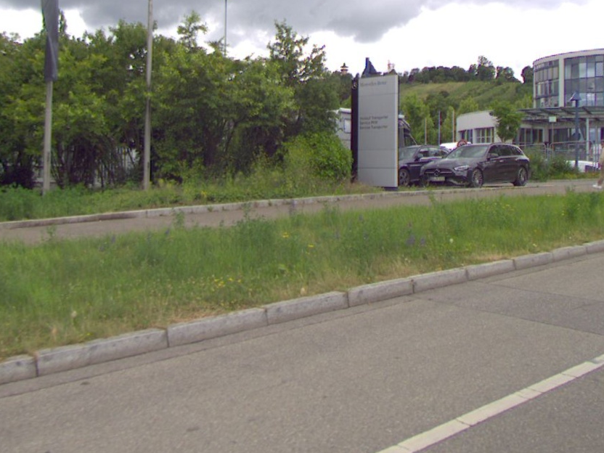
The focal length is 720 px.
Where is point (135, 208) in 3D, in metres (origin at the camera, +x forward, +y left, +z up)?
(13.46, 3.17, 0.32)

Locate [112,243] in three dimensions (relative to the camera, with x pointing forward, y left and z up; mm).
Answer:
(8359, 2225, -193)

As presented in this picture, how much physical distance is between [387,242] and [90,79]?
11753 mm

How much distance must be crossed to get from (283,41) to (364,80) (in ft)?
8.62

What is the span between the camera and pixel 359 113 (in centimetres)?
2079

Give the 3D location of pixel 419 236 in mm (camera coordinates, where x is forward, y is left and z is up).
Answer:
(9276, -1454, -97)

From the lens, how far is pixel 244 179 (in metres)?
17.5

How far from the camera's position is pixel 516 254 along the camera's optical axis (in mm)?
9373

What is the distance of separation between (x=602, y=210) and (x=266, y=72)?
7817 mm

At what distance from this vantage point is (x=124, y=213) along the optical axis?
13.0 metres

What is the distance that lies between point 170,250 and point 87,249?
55.6 inches

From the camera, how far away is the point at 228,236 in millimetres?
8375

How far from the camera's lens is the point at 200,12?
18362 millimetres

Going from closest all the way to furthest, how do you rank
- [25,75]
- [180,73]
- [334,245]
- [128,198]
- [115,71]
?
[334,245] → [128,198] → [180,73] → [25,75] → [115,71]

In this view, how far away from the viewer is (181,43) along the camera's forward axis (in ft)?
62.3

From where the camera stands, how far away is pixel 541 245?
1003cm

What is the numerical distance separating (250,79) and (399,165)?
555cm

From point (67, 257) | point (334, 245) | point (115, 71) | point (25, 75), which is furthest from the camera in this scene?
point (115, 71)

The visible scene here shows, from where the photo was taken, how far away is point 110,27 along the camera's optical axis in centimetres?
1909

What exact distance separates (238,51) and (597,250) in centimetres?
1081

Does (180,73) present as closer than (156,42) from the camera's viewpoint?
Yes

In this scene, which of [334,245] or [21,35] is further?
[21,35]

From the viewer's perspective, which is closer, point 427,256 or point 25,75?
point 427,256
